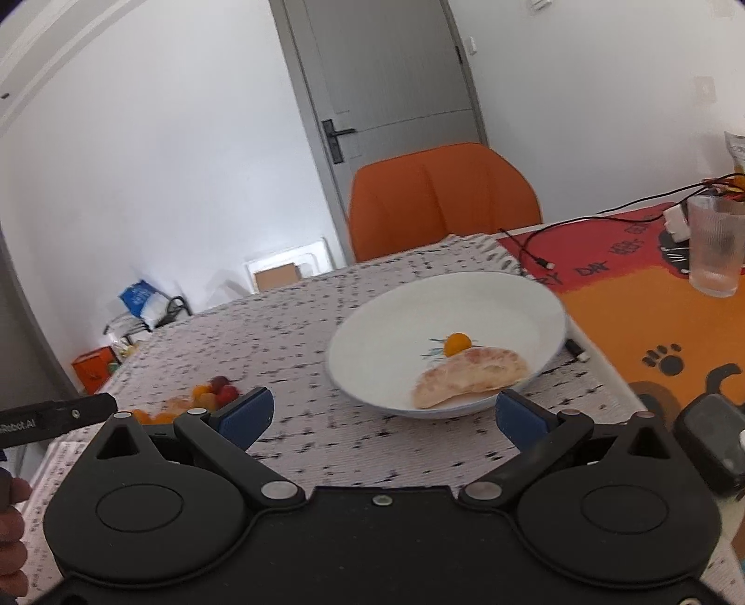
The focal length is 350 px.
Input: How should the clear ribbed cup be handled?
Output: Grip it gently around its sides and keep it upright, taking care not to catch the nearby cables.
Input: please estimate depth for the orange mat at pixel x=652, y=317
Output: 26.7cm
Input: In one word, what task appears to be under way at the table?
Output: Sorting
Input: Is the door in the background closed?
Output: Yes, it is closed.
